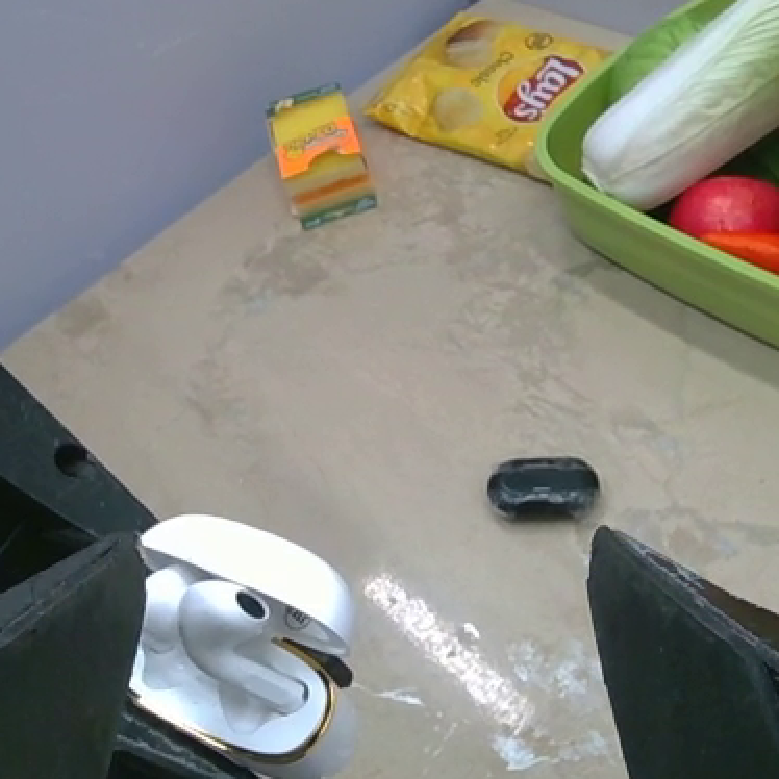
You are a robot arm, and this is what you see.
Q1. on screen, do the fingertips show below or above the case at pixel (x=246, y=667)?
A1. above

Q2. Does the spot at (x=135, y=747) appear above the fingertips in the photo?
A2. no

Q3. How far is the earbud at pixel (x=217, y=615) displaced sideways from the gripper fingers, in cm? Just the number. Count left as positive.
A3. 2.8

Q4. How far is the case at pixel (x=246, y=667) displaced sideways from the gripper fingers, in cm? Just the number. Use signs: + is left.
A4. 2.3

